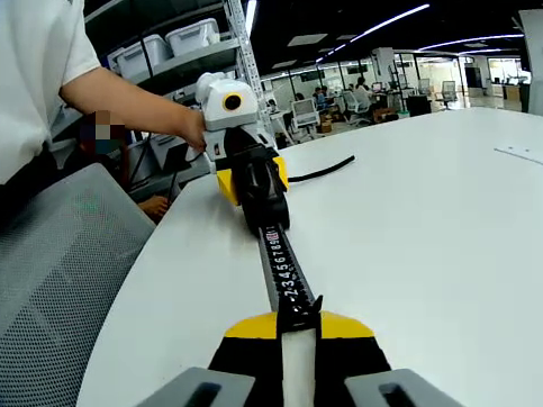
Question: Which of pixel (247, 37) and pixel (417, 64) is at the greater distance from the camera?
Answer: Pixel (417, 64)

Question: How far is pixel (202, 336) from where the picture was taken (cm)?
Answer: 13.7 centimetres

Question: Tell me how far into the scene pixel (406, 53) sits, measured from the camera. In cm, please.
Answer: 425.3 centimetres

Question: Estimate the real-world distance between pixel (342, 184) and pixel (417, 64). In cm, please.
Answer: 623.4 centimetres

Question: is the camera less than 20 centimetres away from pixel (342, 184)
True or false?
Answer: False

Question: Find the distance between pixel (196, 288) and the camera. In cm, please.
Answer: 19.1 centimetres

Question: What's the camera depth reading for pixel (193, 259) (cm)?
Answer: 23.8 centimetres

Question: Can you estimate how far pixel (193, 259) is from pixel (247, 37) (cm)?
Answer: 104.9 centimetres

